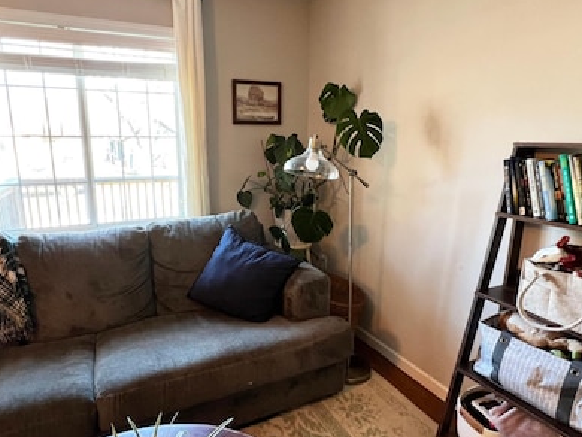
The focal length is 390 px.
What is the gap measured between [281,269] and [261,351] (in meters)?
0.46

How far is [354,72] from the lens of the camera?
8.47ft

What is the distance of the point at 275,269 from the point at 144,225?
840mm

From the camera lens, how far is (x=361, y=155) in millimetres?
2106

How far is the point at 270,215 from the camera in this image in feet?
10.1

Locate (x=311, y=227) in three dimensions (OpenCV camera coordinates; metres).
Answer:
(0.12, 0.06, 2.39)

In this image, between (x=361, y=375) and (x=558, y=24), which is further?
(x=361, y=375)

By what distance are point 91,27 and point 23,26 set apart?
0.36 m

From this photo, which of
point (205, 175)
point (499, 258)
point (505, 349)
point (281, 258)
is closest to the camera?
point (505, 349)

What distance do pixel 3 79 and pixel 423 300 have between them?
274cm

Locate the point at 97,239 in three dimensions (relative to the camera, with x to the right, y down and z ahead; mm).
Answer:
(-1060, 117, 2101)

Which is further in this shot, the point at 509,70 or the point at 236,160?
the point at 236,160

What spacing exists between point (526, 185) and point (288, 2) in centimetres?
221

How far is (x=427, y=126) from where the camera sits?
2109mm

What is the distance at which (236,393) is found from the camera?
69.4 inches

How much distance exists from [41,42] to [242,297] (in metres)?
1.92

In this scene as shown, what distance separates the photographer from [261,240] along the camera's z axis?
2.50 metres

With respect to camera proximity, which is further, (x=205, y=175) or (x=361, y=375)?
(x=205, y=175)

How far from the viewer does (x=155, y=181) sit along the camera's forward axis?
274 centimetres

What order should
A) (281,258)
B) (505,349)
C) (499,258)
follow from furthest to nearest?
(281,258)
(499,258)
(505,349)

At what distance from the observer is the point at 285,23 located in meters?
2.91

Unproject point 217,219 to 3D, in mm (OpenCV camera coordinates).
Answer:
(-466, 13, 2426)

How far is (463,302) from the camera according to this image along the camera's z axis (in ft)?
6.60
